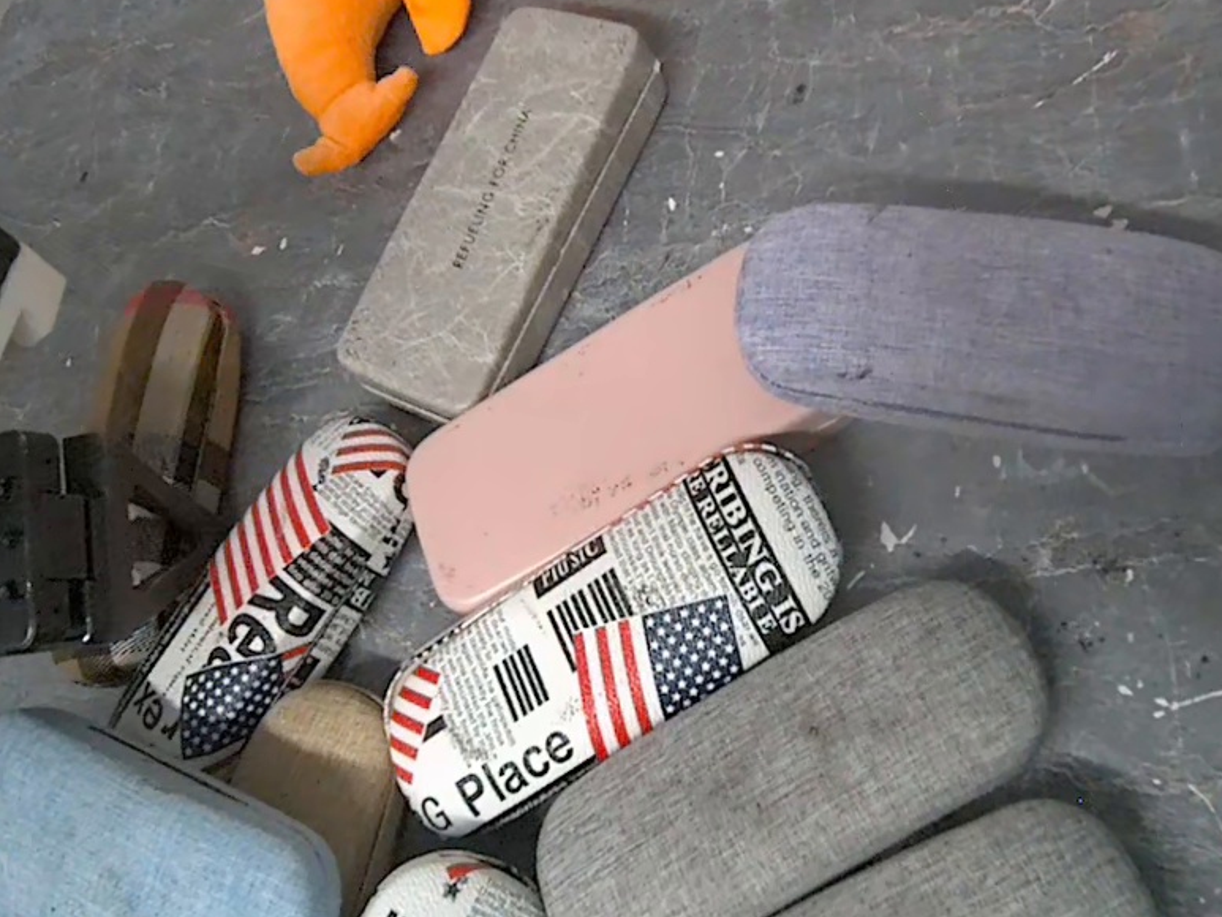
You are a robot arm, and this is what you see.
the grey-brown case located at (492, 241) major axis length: 164mm
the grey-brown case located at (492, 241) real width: 74mm
